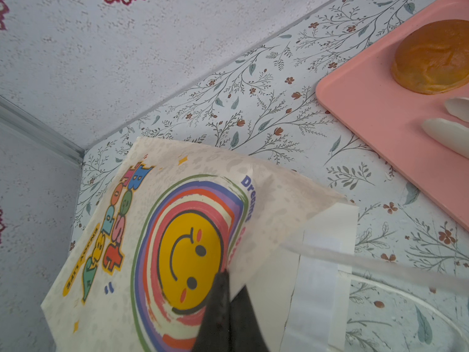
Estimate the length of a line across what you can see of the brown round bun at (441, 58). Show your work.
Physical span ≈ 8.5 cm
Endpoints: (430, 23), (452, 89)
Apparent span = √((452 - 430)² + (89 - 23)²) = 70 px
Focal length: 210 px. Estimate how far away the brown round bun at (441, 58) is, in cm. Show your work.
Distance from the camera = focal length · physical span / apparent span = 210 · 8.5 / 70 = 25.5 cm
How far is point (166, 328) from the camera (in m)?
0.106
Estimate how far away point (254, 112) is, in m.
0.385
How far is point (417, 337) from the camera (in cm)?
18.7
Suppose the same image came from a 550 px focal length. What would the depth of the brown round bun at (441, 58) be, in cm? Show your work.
Distance from the camera = focal length · physical span / apparent span = 550 · 8.5 / 70 = 66.8 cm
